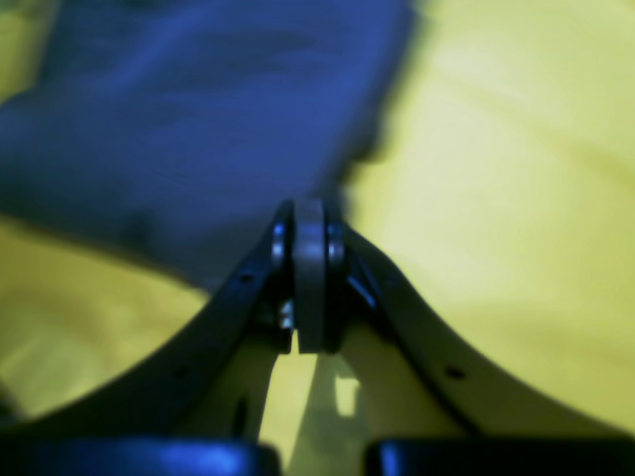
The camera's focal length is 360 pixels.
the cloth seen at [551, 199] depth value	20 centimetres
the point at [354, 105] depth value	21 centimetres
the point at [574, 215] depth value	20 centimetres
the point at [508, 236] depth value	20 centimetres
the point at [587, 168] depth value	20 centimetres
